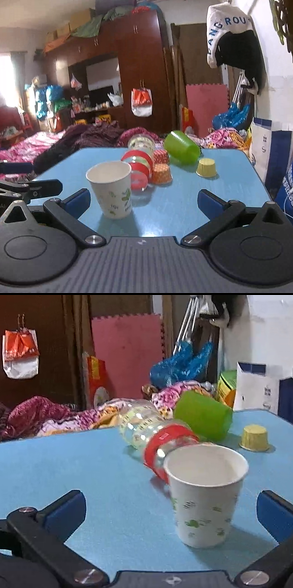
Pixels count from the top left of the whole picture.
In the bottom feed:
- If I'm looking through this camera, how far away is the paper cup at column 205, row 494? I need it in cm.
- ~21 centimetres
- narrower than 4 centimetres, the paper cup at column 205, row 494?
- no
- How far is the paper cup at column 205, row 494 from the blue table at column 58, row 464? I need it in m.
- ~0.27 metres
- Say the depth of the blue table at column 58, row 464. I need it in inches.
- ~16 inches
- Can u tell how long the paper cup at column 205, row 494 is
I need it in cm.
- ~10 centimetres
